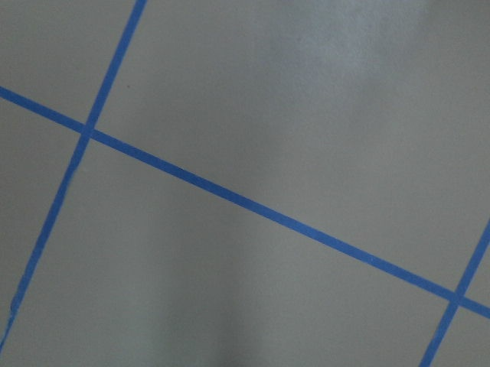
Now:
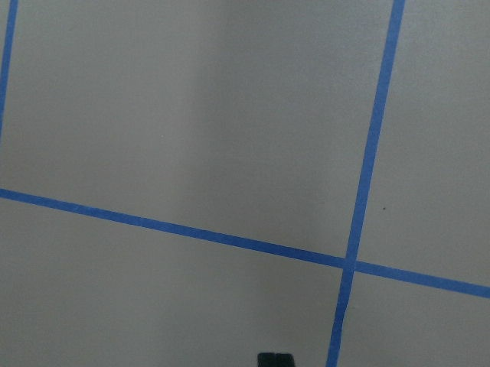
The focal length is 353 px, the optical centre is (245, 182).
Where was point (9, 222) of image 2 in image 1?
out of view
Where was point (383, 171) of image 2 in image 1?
[137, 55]
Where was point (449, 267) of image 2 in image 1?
[171, 153]
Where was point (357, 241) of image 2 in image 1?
[100, 113]
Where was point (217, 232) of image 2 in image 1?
out of view
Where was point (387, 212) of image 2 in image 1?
[132, 93]
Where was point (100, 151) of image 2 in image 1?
out of view
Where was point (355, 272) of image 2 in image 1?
[93, 140]
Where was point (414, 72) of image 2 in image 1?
out of view
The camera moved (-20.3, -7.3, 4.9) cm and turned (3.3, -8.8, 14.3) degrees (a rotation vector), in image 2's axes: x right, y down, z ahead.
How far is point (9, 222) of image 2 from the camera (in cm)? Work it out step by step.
Same point in image 1: out of view, so can't triangulate
Depth: about 39.3 cm
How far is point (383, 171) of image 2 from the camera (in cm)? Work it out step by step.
Same point in image 1: (137, 55)
Lens distortion: small
With the camera's turn undone = (137, 55) rotated by (-3.3, 8.8, -14.3) degrees = (171, 104)
Disparity in x = 171 - 383 = -212 px
Pixels from centre = 171 - 245 = -74 px
Depth = (focal length * move right - pixels from centre * move ahead) / disparity = (353 * (-20.3) - (-74) * 4.9) / (-212) = (-7165.9 - (-362.6)) / (-212) = -6803.3 / (-212) = 32.1 cm
